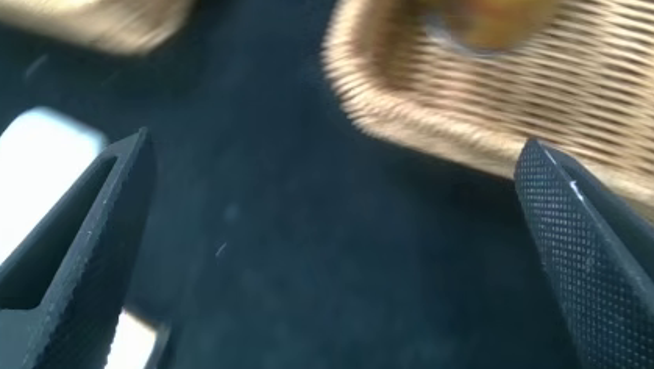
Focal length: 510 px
Query: Who's farther from the camera here, the spot at pixel <628, 280> or the spot at pixel <355, 310>?
(1) the spot at pixel <355, 310>
(2) the spot at pixel <628, 280>
Result: 1
Query: i need the depth for the spot at pixel <481, 44>
(1) 12.9 centimeters
(2) 47.0 centimeters
(3) 24.6 centimeters
Result: 3
Query: What's the distance from my viewpoint to the spot at pixel <214, 265>?
(1) 27.8 centimeters
(2) 15.6 centimeters
Result: 1
Query: Quick sanity check: the spot at pixel <548, 136> more than 20 centimeters out from the camera?
(1) No
(2) Yes
Result: 2
Query: Depth of the spot at pixel <451, 19> from the viewer?
(1) 36.7 centimeters
(2) 23.4 centimeters
(3) 57.5 centimeters
(4) 15.0 centimeters
Result: 2
Query: Tell me the distance from the camera to the spot at pixel <522, 75>.
(1) 13.2 centimeters
(2) 26.1 centimeters
Result: 2
Query: what is distance between the spot at pixel <628, 280> and the spot at pixel <548, 136>
(1) 8.2 centimeters
(2) 12.3 centimeters
(3) 18.3 centimeters
(4) 5.5 centimeters
Result: 3
